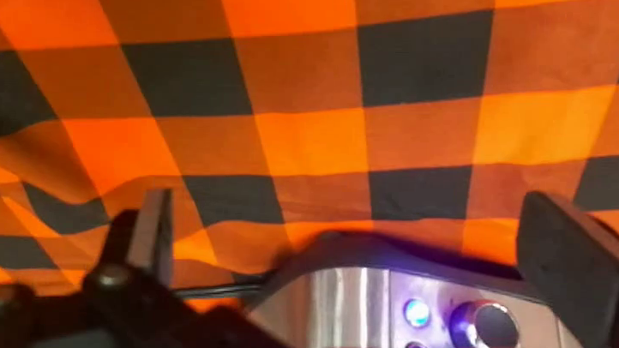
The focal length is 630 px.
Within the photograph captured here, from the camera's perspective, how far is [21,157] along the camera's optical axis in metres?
0.245

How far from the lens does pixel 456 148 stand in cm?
24.5

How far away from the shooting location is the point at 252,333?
0.311 ft

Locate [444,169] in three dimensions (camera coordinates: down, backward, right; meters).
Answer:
(-0.002, -0.256, 0.052)

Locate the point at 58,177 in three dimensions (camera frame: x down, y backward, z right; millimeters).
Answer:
(2, -260, -108)

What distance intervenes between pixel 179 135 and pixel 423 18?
105 mm

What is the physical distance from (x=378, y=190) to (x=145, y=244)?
157 millimetres

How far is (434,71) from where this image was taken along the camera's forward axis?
0.213 m

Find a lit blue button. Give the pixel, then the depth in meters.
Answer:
(417, 312), 0.279 meters

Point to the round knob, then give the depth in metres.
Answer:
(495, 327), 0.280 metres

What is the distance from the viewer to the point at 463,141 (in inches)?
9.49

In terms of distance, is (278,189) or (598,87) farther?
(278,189)

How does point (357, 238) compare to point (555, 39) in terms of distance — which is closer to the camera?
point (555, 39)

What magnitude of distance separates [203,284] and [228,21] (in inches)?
7.63

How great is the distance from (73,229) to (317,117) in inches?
5.51

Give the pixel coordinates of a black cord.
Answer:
(219, 291)

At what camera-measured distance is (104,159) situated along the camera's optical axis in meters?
0.259

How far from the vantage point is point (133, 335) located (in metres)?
0.100

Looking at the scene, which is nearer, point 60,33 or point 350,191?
point 60,33

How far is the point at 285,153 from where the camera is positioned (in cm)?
25.2
